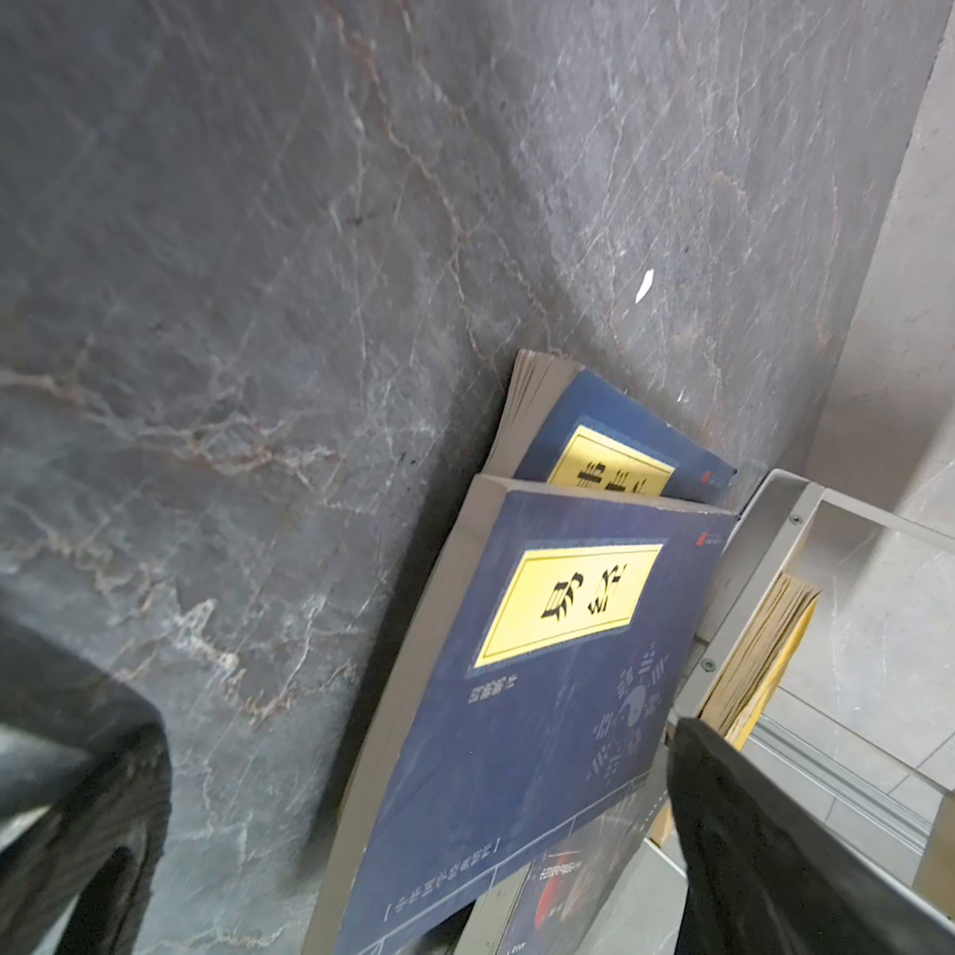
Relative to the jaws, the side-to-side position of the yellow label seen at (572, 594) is 4.4 centimeters to the right.
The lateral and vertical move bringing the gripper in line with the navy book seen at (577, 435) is 4.0 centimeters to the right and 3.2 centimeters up.
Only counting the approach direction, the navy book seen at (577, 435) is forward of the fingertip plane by 6.1 centimeters.
